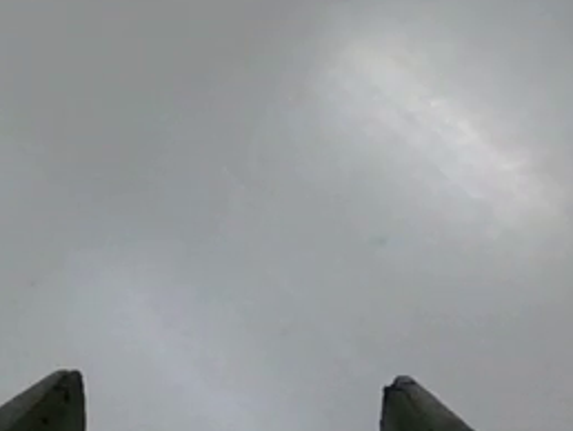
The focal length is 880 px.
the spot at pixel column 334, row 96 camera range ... 403 millimeters
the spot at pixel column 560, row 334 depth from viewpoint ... 351 millimeters
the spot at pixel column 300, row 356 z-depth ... 397 millimeters
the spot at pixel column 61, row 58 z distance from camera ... 472 millimeters
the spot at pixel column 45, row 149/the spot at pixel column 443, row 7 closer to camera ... the spot at pixel column 443, row 7
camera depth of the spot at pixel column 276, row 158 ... 412 millimeters
